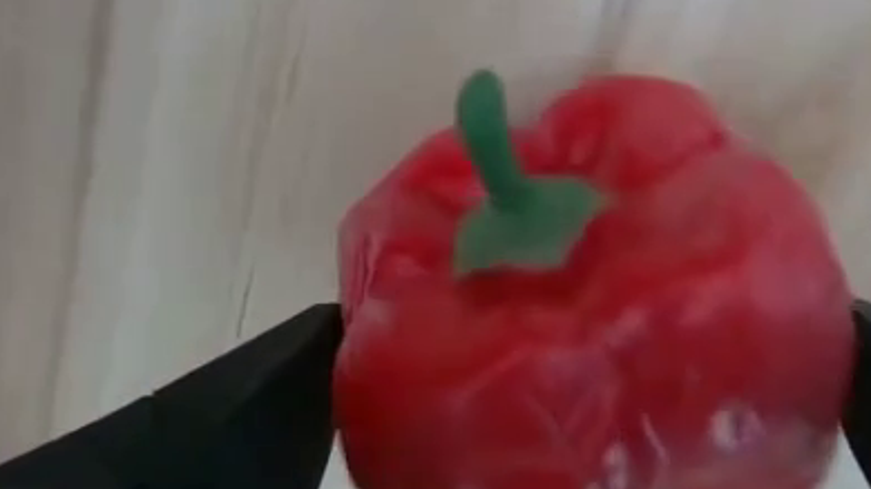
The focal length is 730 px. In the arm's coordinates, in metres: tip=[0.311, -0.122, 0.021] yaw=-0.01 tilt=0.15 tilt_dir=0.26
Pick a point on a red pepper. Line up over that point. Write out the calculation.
Red pepper: pixel (599, 318)
Where the gripper would land: (582, 331)
Offset right in the picture ≈ -0.004 m
Offset up in the picture ≈ 0.015 m
Picture right, in the arm's axes = (cos(yaw), sin(yaw)) = (cos(-0.01), sin(-0.01)) = (1.000, -0.010)
Picture up, in the arm's axes = (-sin(yaw), cos(yaw)) = (0.010, 1.000)
Move = offset right * picture right + offset up * picture up = -0.004 * (1.000, -0.010) + 0.015 * (0.010, 1.000) = (-0.004, 0.015) m
Goal = tip + move = (0.311, -0.122) + (-0.004, 0.015) = (0.307, -0.107) m
Length of the move = sqrt((-0.004)^2 + 0.015^2) = 0.016 m
Lined up to begin with (within 0.02 m)? 0.016 < 0.02, so yes
